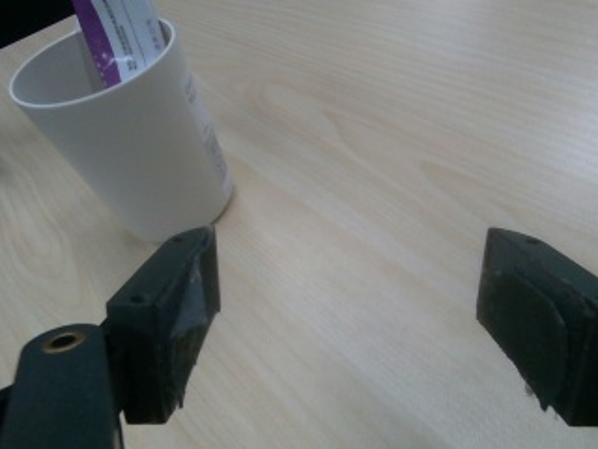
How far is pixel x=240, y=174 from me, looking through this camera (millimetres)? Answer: 260 mm.
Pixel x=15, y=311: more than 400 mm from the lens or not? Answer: No.
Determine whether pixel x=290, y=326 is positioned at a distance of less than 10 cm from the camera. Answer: No.
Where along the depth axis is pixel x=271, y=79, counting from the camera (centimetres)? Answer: 32.7 cm.
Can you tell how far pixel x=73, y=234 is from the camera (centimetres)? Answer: 25.7 cm.
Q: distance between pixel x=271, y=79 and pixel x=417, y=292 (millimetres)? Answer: 219 mm.
